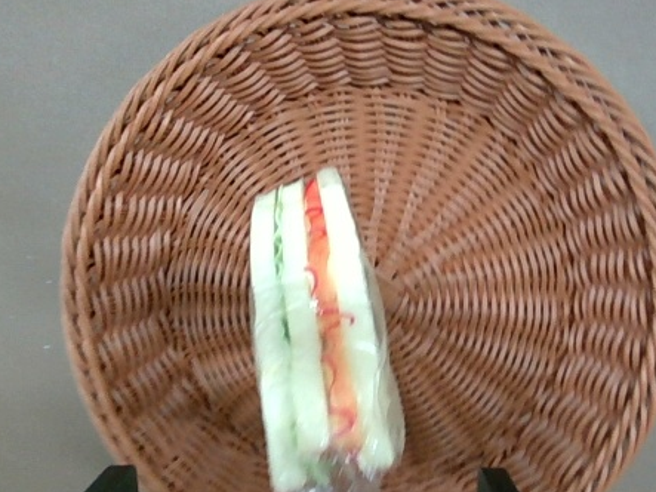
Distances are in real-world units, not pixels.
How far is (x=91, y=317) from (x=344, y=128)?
0.519 feet

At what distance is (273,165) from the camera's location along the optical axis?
307 millimetres

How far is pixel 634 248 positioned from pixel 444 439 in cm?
14.0

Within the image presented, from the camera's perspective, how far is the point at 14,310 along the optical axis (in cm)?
33.8

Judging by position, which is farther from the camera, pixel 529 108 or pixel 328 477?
pixel 529 108

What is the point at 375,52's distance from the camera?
279mm

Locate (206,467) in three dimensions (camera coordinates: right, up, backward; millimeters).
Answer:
(-65, -119, -302)

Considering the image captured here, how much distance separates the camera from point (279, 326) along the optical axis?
0.762 feet

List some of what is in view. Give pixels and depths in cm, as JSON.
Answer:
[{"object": "sandwich", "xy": [323, 351], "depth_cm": 22.2}, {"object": "basket", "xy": [544, 301], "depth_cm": 29.7}]

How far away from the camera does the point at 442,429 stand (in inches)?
12.15

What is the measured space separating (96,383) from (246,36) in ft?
0.58

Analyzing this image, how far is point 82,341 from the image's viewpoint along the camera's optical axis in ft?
0.93

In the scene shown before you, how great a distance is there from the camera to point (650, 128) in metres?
0.30

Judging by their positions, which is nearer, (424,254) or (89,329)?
(89,329)

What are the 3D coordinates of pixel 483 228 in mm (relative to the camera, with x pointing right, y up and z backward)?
(81, 9, -296)

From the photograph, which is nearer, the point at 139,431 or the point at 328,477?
the point at 328,477

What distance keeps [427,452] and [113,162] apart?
220 mm

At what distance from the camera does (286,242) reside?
0.836 feet
